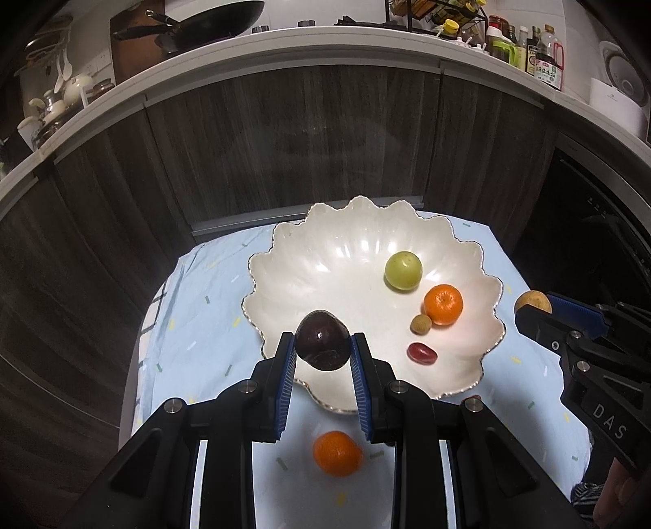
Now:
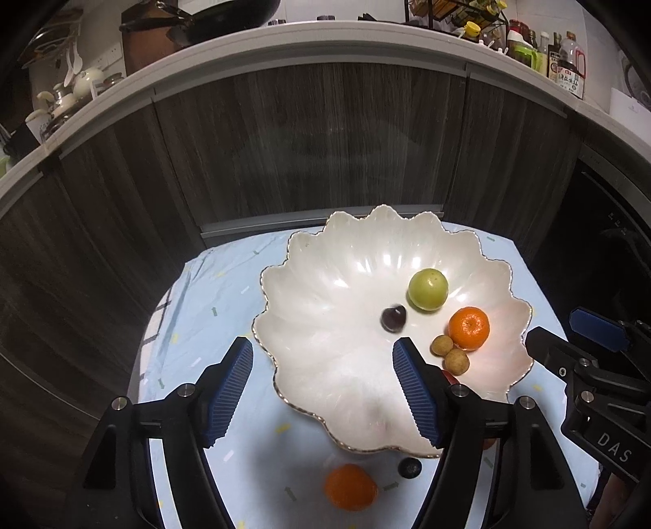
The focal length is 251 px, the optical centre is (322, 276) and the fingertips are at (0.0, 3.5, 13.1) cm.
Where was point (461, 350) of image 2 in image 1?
[437, 325]
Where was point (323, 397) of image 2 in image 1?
[307, 365]
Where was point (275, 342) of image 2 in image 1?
[263, 318]
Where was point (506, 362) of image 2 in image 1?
[479, 333]
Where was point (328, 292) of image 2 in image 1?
[311, 276]
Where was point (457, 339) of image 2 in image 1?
[432, 315]
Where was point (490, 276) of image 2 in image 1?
[462, 257]
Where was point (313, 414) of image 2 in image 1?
[298, 380]
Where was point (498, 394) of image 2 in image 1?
[472, 362]
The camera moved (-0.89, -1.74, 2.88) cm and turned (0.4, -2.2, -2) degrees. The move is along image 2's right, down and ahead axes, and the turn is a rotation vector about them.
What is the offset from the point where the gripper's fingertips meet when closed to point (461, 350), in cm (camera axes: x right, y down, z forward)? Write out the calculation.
Match in image 1: (437, 325)
Lens distortion: too large to triangulate
Depth by eye ≈ 21.6 cm
Right of the camera ≈ 14.0 cm
Down from the camera ≈ 7.4 cm
From the fingertips = (right, down, depth) - fingertips = (14.0, 7.4, 21.6) - (0.0, 3.5, 13.1) = (14.0, 3.9, 8.5) cm
Between the fingers? no
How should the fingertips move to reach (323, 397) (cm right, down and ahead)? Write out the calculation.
Match in image 1: (307, 365)
Lens distortion: too large to triangulate
Depth by eye ≈ 19.9 cm
Right of the camera ≈ 0.1 cm
Down from the camera ≈ 10.5 cm
From the fingertips = (right, down, depth) - fingertips = (0.1, 10.5, 19.9) - (0.0, 3.5, 13.1) = (0.1, 7.0, 6.8) cm
Between the fingers? no
